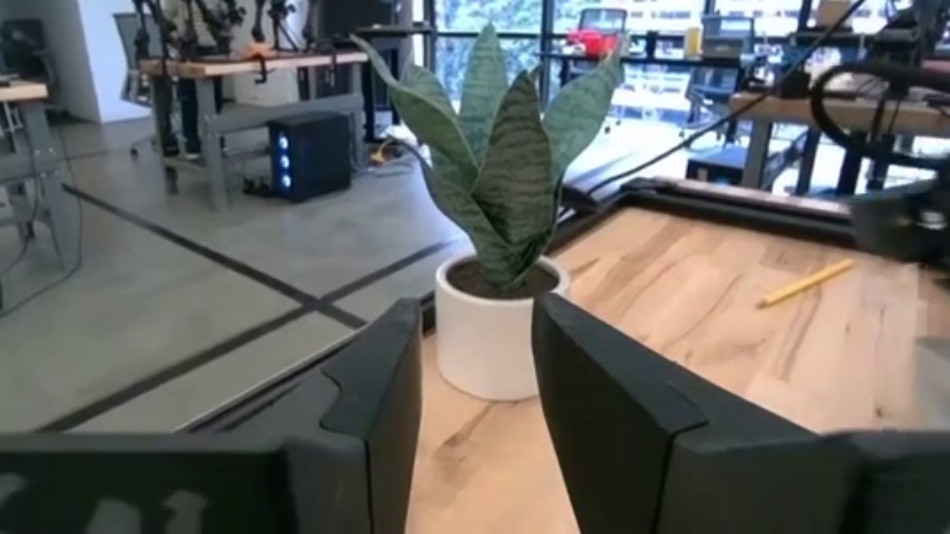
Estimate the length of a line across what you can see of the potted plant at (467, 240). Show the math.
Real size ≈ 25.6 cm
Edge pixels: (451, 382), (493, 28)
Size in pixels = √((493 − 451)² + (382 − 28)²) = 356 px
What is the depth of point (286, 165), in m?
3.515
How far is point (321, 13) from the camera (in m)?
4.303
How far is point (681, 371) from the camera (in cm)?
7.3
